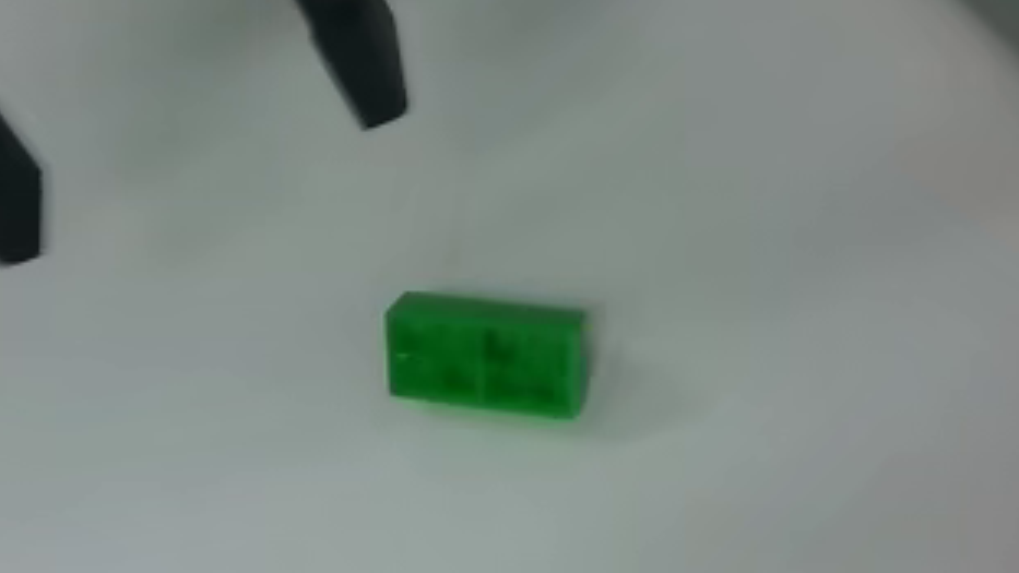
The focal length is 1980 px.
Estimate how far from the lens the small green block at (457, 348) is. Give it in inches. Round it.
around 13 in
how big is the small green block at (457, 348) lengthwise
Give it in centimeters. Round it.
around 3 cm
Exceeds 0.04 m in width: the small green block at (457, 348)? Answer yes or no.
no
